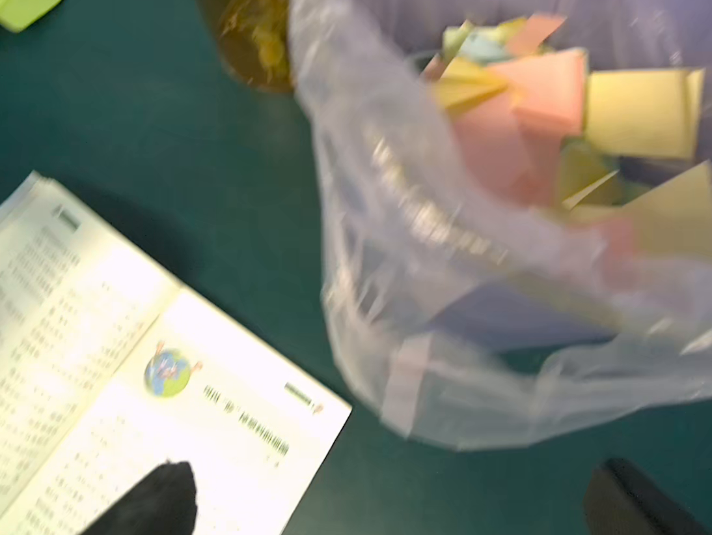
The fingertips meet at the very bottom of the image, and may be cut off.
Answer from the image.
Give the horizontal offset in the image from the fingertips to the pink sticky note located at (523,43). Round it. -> It's 9 centimetres to the right.
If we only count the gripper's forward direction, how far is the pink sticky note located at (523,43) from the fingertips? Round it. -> It's 27 centimetres.
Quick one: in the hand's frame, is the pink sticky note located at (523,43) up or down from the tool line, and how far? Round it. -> Move 7 centimetres up.
